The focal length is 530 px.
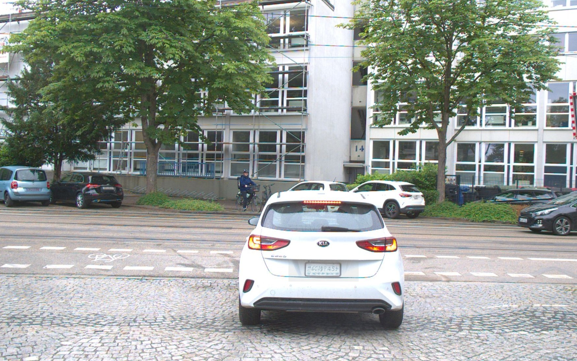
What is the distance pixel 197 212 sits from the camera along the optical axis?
21.4 meters

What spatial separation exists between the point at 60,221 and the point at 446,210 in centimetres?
1634

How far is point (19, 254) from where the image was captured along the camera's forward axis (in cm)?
1045

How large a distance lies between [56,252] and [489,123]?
103 ft

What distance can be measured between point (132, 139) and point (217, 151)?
6.80 m

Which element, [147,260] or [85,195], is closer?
[147,260]

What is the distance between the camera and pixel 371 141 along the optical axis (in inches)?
1453

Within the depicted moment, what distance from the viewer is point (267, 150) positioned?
125 ft

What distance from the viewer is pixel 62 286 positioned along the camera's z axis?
775 centimetres

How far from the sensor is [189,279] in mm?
8715

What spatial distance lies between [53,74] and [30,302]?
2233 cm

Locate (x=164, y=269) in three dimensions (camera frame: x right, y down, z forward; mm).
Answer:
(-2230, 1519, 9541)

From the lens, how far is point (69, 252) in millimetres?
10810

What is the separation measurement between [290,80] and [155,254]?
87.5 ft

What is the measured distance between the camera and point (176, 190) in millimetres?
32599

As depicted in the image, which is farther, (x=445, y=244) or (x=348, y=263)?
(x=445, y=244)

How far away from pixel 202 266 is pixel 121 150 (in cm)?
2877

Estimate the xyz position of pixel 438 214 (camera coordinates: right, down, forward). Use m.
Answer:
(6.90, 1.48, 24.38)

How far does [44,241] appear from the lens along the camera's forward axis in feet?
39.1

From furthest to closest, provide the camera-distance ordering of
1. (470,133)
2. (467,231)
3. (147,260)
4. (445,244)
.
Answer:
(470,133) → (467,231) → (445,244) → (147,260)

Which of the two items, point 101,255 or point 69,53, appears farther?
point 69,53

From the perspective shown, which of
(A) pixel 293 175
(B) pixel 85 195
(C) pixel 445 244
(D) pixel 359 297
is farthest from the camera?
(A) pixel 293 175

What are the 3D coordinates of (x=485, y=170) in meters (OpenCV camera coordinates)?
(13.27, -0.67, 35.55)
